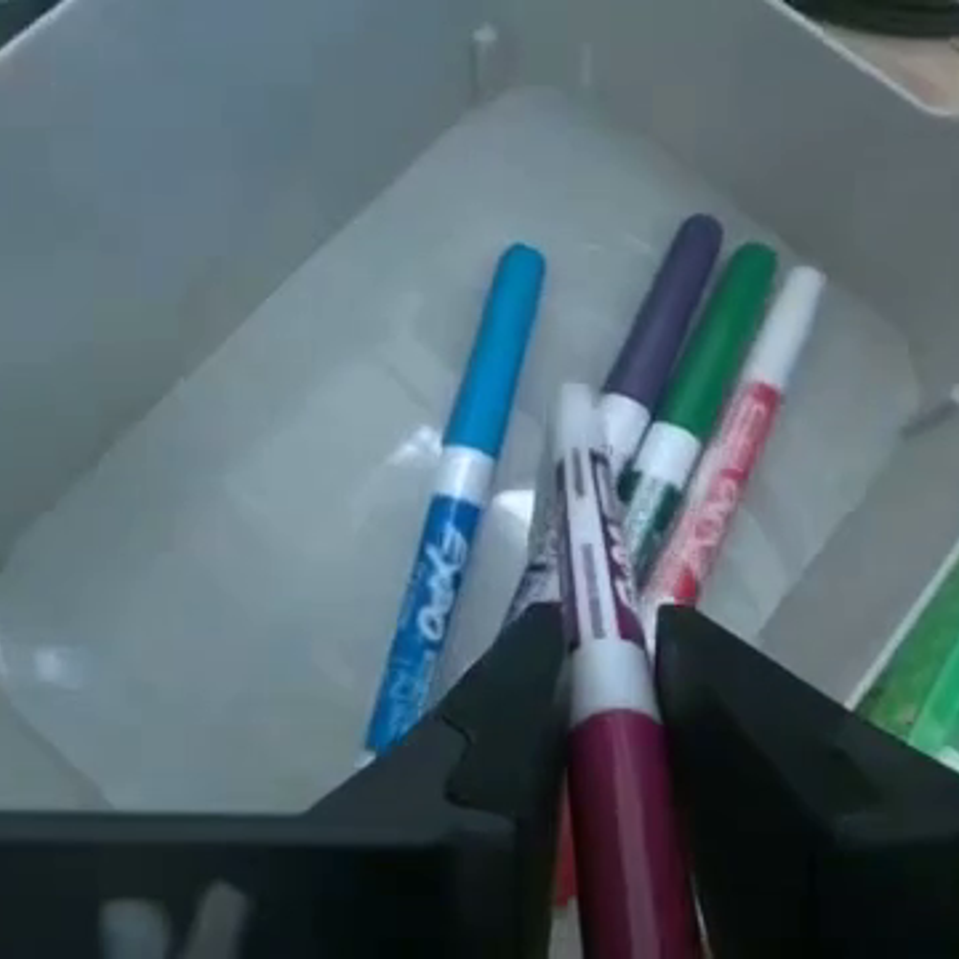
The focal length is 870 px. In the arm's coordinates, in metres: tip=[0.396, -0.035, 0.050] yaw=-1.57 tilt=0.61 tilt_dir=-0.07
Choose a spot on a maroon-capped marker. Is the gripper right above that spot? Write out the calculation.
Maroon-capped marker: pixel (611, 699)
Spot straight below the gripper: (611, 631)
Gap right in the image ≈ -0.003 m
Gap up in the image ≈ -0.009 m
Image right, in the arm's axes = (cos(yaw), sin(yaw)) = (cos(-1.57), sin(-1.57)) = (0.001, -1.000)
Image up, in the arm's axes = (-sin(yaw), cos(yaw)) = (1.000, 0.001)
Move = gap right × image right + gap up × image up = -0.003 × (0.001, -1.000) + (-0.009) × (1.000, 0.001) = (-0.009, 0.003) m
Goal = tip + move = (0.396, -0.035) + (-0.009, 0.003) = (0.387, -0.032) m
Length of the move = √((-0.009)² + 0.003²) = 0.009 m
Lined up (within 0.02 m)? 0.009 < 0.02, so yes
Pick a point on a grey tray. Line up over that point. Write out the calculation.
Grey tray: pixel (73, 318)
Spot straight below the gripper: (611, 631)
Gap right in the image ≈ -0.085 m
Gap up in the image ≈ 0.052 m
Image right, in the arm's axes = (cos(yaw), sin(yaw)) = (cos(-1.57), sin(-1.57)) = (0.001, -1.000)
Image up, in the arm's axes = (-sin(yaw), cos(yaw)) = (1.000, 0.001)
Move = gap right × image right + gap up × image up = -0.085 × (0.001, -1.000) + 0.052 × (1.000, 0.001) = (0.052, 0.085) m
Goal = tip + move = (0.396, -0.035) + (0.052, 0.085) = (0.448, 0.050) m
Length of the move = √(0.052² + 0.085²) = 0.100 m
Lined up before the move (within 0.02 m)? 0.100 ≥ 0.02, so no
